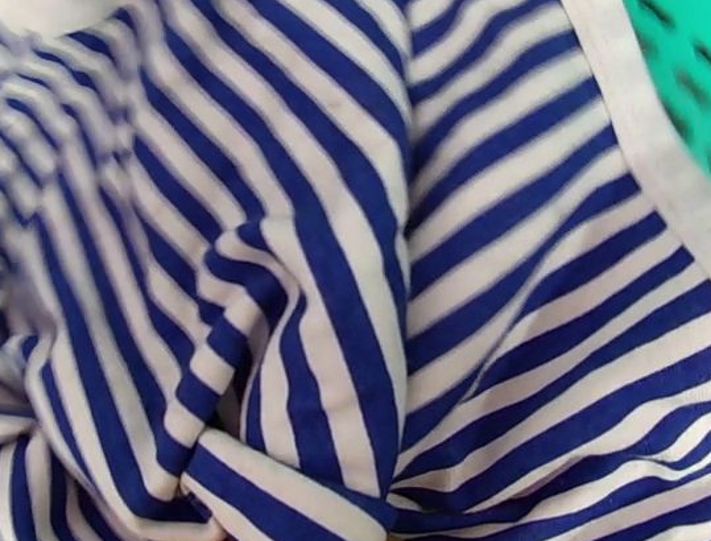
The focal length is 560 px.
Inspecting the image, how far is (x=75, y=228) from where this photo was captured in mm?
108

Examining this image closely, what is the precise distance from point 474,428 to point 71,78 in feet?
0.388

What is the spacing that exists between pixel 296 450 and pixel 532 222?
0.201 ft

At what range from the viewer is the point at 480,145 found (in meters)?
0.104

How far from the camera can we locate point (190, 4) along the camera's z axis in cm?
10.8

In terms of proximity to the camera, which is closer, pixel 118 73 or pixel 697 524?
pixel 697 524

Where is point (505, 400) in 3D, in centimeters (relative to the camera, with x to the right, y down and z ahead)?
(2.9, 2.5, 10.2)

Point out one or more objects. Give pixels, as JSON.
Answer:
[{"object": "striped shirt", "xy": [296, 202]}]

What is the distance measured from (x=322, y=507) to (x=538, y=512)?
2.00 inches

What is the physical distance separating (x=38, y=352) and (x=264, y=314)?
0.174 ft

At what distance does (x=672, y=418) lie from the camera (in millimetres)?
100

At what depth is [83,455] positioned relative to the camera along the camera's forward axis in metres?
0.091

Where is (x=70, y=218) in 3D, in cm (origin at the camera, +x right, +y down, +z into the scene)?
(-6.1, -1.1, 10.9)

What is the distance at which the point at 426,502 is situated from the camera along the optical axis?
10.1 centimetres

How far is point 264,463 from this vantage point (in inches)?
2.91

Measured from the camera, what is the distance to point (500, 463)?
0.100 meters

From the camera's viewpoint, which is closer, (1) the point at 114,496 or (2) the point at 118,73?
(1) the point at 114,496
